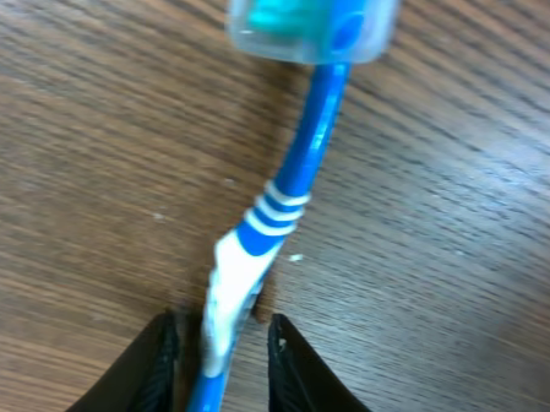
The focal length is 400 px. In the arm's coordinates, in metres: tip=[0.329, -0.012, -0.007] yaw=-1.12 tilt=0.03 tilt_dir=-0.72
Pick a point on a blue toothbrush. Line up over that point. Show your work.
Blue toothbrush: at (312, 17)
Spot straight below the gripper: (220, 330)
Error right in the picture ≈ 0.016 m
Error up in the picture ≈ 0.069 m
Picture right, in the arm's axes = (cos(yaw), sin(yaw)) = (cos(-1.12), sin(-1.12)) = (0.436, -0.900)
Picture up, in the arm's axes = (-sin(yaw), cos(yaw)) = (0.900, 0.436)
Move = error right × picture right + error up × picture up = 0.016 × (0.436, -0.900) + 0.069 × (0.900, 0.436) = (0.069, 0.016) m
Target = tip + move = (0.329, -0.012) + (0.069, 0.016) = (0.398, 0.004) m
Length of the move = √(0.069² + 0.016²) = 0.071 m
Already lined up (within 0.02 m)? 0.071 ≥ 0.02, so no
